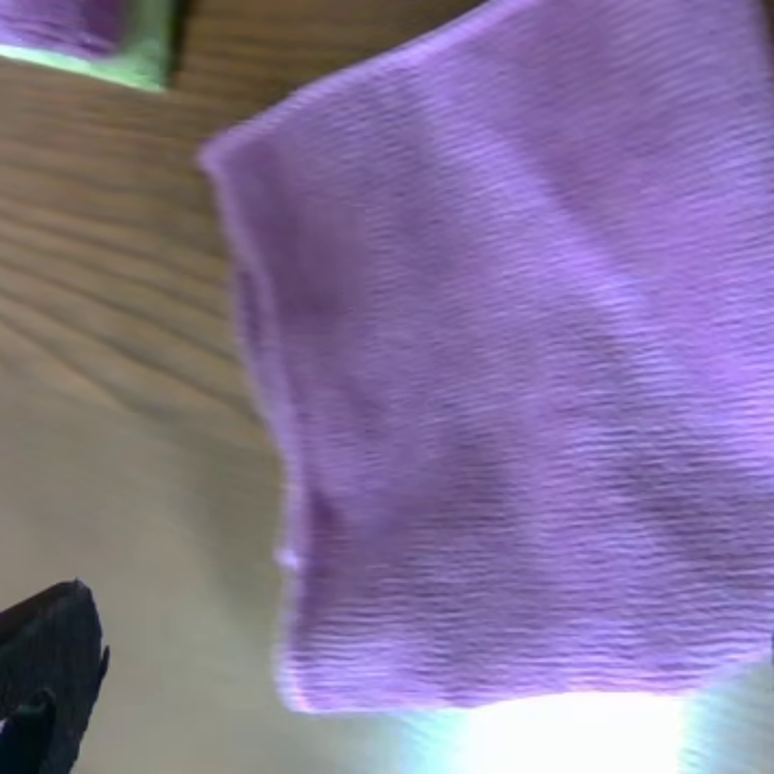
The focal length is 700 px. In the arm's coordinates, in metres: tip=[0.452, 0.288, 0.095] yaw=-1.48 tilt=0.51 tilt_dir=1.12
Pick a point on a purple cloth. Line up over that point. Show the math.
Purple cloth: at (542, 340)
Where the gripper would land: (575, 476)
Gap right in the picture ≈ -0.010 m
Gap up in the picture ≈ 0.031 m
Picture right, in the arm's axes = (cos(yaw), sin(yaw)) = (cos(-1.48), sin(-1.48)) = (0.091, -0.996)
Picture up, in the arm's axes = (-sin(yaw), cos(yaw)) = (0.996, 0.091)
Move = gap right × picture right + gap up × picture up = -0.010 × (0.091, -0.996) + 0.031 × (0.996, 0.091) = (0.030, 0.013) m
Target = tip + move = (0.452, 0.288) + (0.030, 0.013) = (0.482, 0.301) m
Length of the move = √(0.030² + 0.013²) = 0.033 m
Lined up before moving (within 0.02 m)? 0.033 ≥ 0.02, so no
